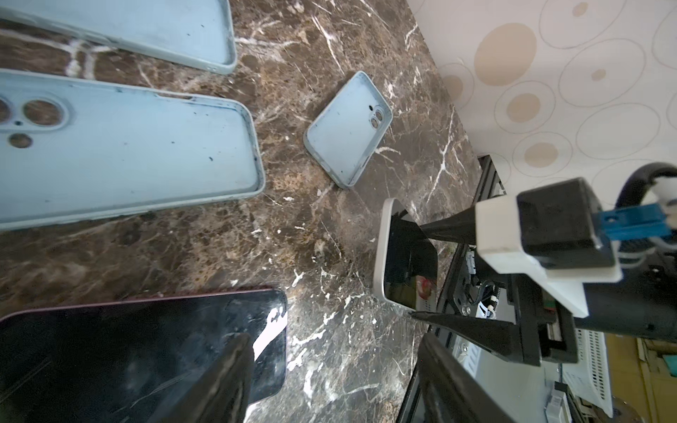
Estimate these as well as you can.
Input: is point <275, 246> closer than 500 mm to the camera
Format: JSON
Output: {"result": true}
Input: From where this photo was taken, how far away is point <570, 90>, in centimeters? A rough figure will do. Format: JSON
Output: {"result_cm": 46}
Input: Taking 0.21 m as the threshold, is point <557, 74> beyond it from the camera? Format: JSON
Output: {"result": true}
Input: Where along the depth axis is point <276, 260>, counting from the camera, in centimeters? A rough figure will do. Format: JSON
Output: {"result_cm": 20}
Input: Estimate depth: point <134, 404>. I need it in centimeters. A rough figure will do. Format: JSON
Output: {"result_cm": 13}
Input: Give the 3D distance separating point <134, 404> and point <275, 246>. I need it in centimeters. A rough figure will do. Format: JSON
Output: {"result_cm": 12}
